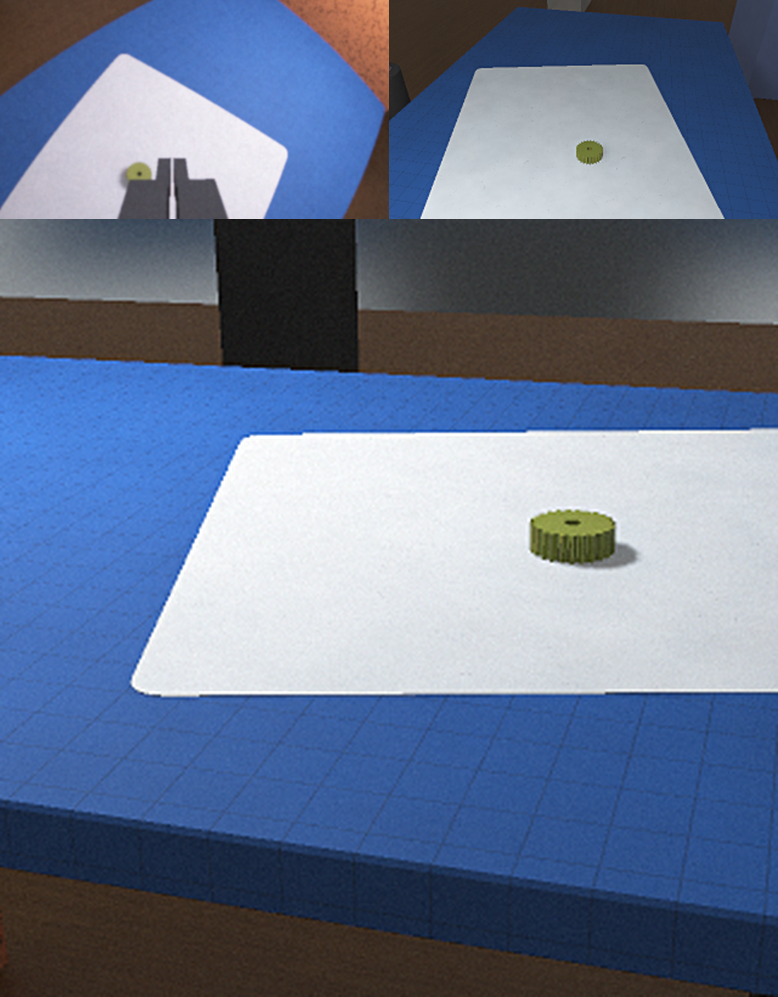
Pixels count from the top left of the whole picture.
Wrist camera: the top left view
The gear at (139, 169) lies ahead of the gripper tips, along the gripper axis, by 0.257 meters.
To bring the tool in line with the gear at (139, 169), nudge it left.
